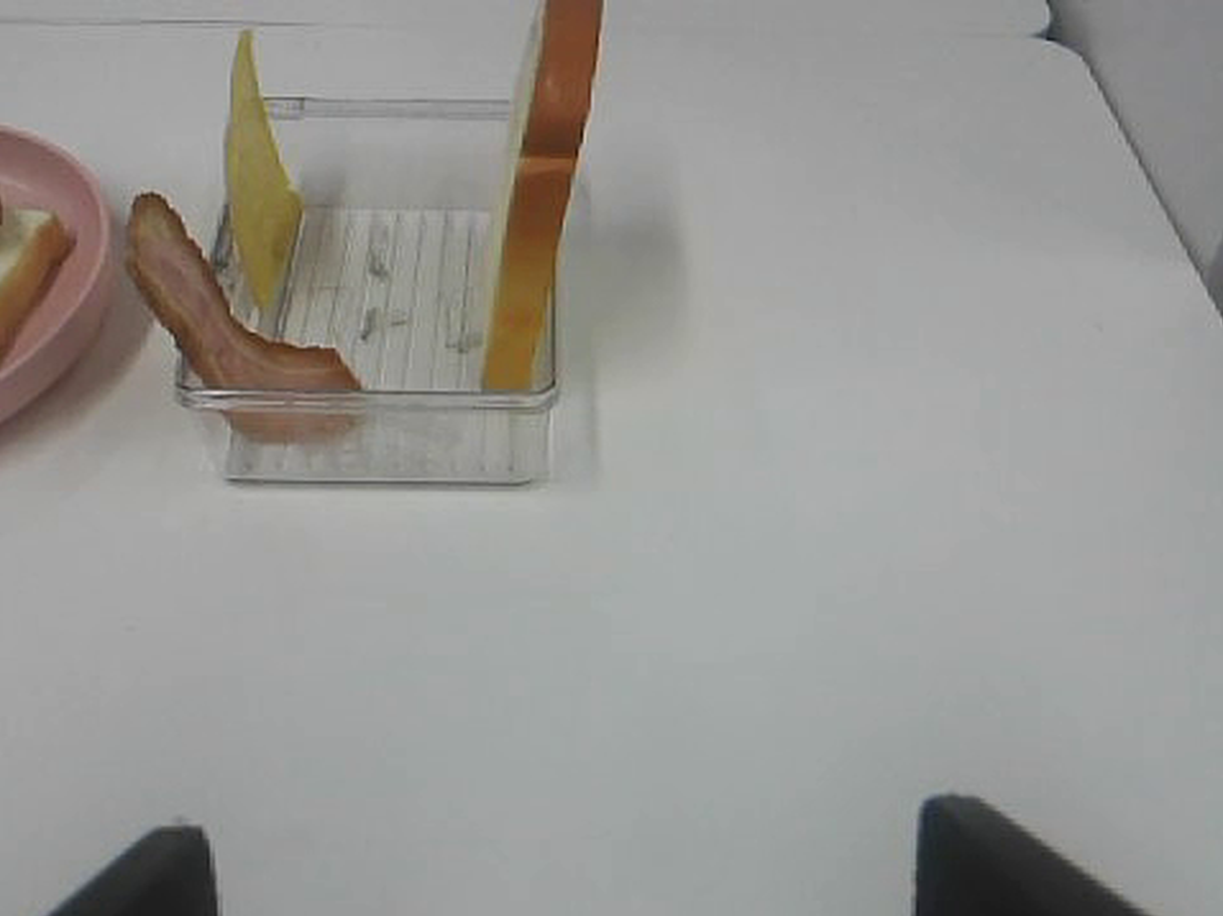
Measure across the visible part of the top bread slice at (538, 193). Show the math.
Physical size ≈ 2.1 cm
Opposite edges: (507, 188), (570, 199)
Apparent size = √((570 − 507)² + (199 − 188)²) = 64 px
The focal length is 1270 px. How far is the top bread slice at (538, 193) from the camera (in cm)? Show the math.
Depth = focal length × physical size / apparent size = 1270 × 2.1 / 64 = 41.7 cm
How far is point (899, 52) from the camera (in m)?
0.67
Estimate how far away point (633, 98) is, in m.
0.64
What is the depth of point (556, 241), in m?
0.44
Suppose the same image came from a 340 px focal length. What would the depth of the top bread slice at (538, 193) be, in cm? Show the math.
Depth = focal length × physical size / apparent size = 340 × 2.1 / 64 = 11.2 cm
